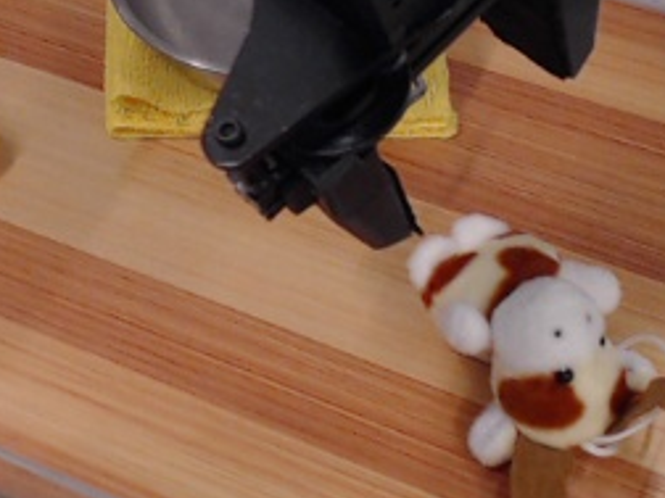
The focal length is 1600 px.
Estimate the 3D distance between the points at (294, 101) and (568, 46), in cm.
8.0
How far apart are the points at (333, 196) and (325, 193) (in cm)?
0.2
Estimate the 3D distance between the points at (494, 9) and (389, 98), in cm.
5.7
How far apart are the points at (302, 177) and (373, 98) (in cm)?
2.2
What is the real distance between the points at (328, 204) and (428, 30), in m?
0.042
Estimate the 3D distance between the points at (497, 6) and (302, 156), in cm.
8.0
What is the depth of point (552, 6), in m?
0.339
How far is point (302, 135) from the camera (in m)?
0.313
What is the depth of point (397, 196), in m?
0.334
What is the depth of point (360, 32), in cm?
30.6
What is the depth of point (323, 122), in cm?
31.4
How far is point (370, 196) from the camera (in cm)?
32.5
